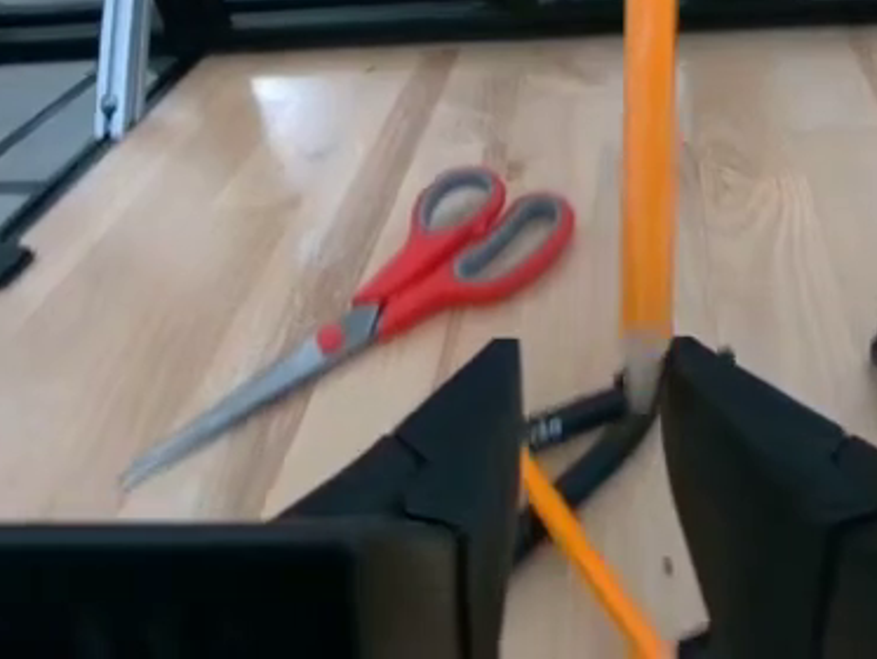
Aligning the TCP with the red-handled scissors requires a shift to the left.
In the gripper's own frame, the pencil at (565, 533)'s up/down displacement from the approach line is 9 centimetres down.
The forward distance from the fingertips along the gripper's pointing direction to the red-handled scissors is 19 centimetres.
